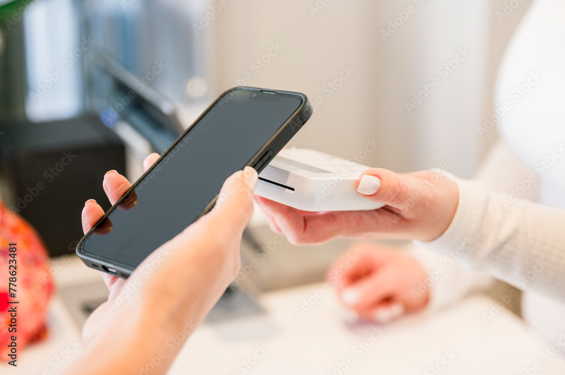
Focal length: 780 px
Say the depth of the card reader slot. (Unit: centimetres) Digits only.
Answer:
43.8
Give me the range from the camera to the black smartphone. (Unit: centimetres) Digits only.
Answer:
41.8
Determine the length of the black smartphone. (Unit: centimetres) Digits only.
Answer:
14.3
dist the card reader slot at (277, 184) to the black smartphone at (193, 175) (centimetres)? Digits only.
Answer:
4.9
